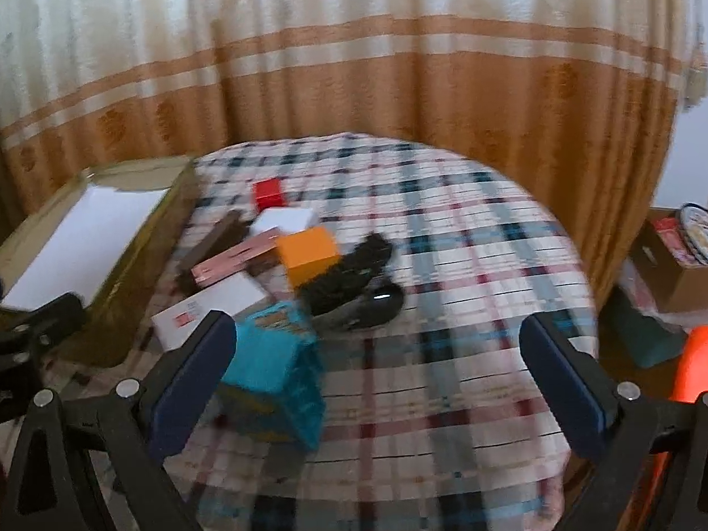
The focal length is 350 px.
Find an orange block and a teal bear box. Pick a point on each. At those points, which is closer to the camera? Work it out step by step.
Orange block: at (307, 254), depth ≈ 22.9 cm
Teal bear box: at (269, 390), depth ≈ 11.4 cm
Compare the depths: 11.4 < 22.9
Closer to the camera: teal bear box
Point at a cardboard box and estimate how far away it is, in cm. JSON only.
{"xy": [660, 267], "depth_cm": 62.1}
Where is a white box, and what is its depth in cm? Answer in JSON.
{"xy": [235, 295], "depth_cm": 21.4}
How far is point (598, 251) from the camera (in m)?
0.672
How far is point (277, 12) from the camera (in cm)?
48.5
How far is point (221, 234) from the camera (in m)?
0.283
